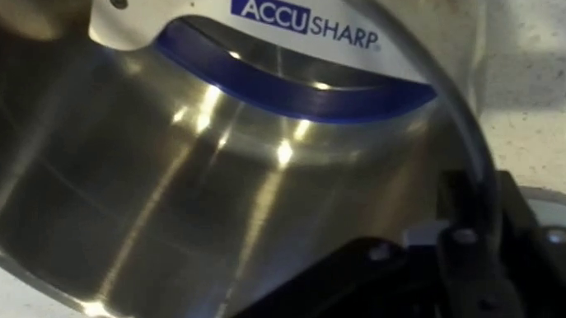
depth to pixel (315, 89) (cm)	25.5
depth to pixel (52, 317) (cm)	48.0
depth to the white-and-blue AccuSharp sharpener located at (307, 22) (cm)	20.9
depth to pixel (535, 7) (cm)	22.3
depth to pixel (450, 158) (cm)	20.5
